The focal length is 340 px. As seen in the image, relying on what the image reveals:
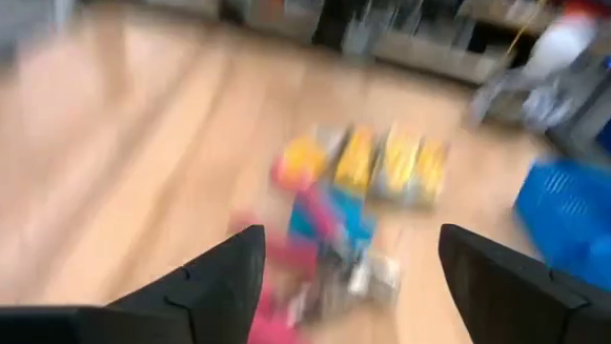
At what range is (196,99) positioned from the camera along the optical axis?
1.204 feet

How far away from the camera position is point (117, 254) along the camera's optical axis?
0.736 ft

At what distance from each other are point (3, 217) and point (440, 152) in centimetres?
37.0

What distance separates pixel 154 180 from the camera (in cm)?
27.5

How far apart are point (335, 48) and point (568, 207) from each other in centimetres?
39.1

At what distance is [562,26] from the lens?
45.2 cm

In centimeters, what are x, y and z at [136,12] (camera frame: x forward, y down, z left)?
(47.6, -21.8, 23.1)

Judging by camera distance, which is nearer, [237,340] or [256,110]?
[237,340]

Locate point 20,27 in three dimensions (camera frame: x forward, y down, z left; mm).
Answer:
(383, -156, 308)

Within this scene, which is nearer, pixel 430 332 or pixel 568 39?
pixel 430 332

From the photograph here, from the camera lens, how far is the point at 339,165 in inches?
12.59

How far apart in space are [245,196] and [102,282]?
116 millimetres

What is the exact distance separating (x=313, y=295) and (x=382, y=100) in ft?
1.026

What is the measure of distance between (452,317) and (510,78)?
16.07 inches

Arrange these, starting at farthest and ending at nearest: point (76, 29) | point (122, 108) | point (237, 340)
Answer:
point (76, 29)
point (122, 108)
point (237, 340)

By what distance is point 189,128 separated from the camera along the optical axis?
329mm

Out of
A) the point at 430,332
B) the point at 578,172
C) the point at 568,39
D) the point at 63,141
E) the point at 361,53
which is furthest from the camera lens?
the point at 361,53

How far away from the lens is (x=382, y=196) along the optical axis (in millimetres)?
322

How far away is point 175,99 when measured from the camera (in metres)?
0.358

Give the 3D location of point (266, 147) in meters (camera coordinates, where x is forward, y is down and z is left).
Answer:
(0.336, -0.023, 0.038)

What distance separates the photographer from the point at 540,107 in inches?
19.08

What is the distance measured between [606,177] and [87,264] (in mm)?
506

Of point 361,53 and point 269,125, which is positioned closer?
point 269,125
